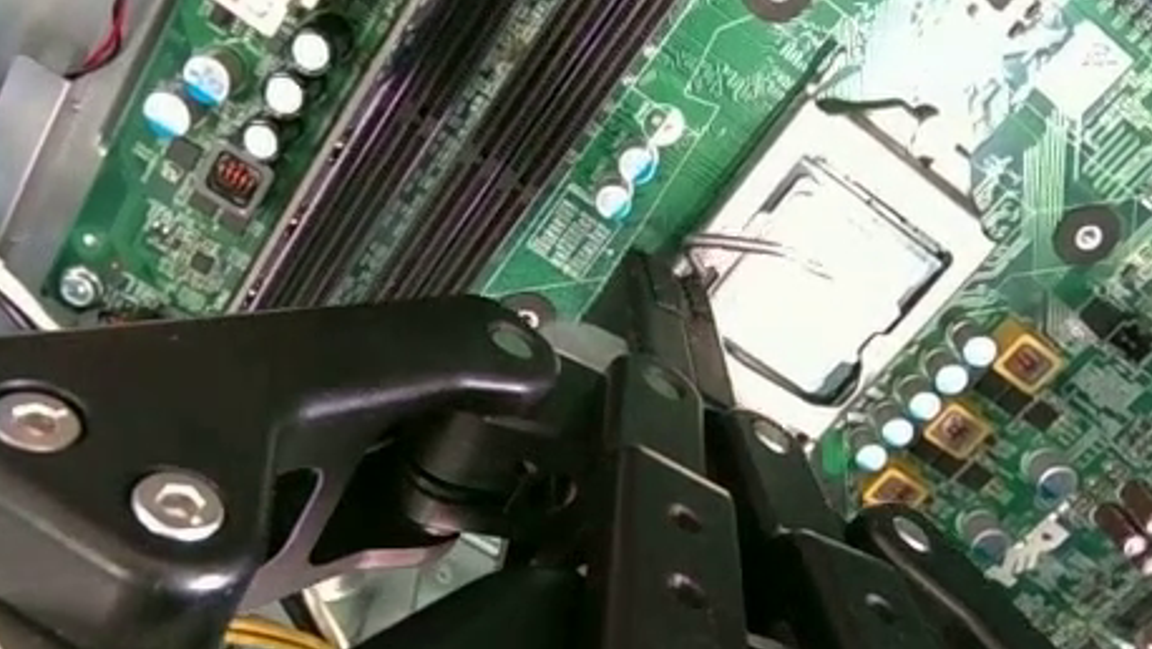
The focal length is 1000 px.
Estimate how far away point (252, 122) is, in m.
0.17
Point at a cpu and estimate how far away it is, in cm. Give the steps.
Pixel: (846, 270)
Opposite edges: (724, 199), (901, 345)
Size in the image = √((901 - 724)² + (345 - 199)²) = 229 px
Actual size ≈ 4.5 cm
Distance = focal length · actual size / size in the image = 1000 · 4.5 / 229 = 19.7 cm
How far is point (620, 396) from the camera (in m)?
0.11
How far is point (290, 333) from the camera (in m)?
0.10
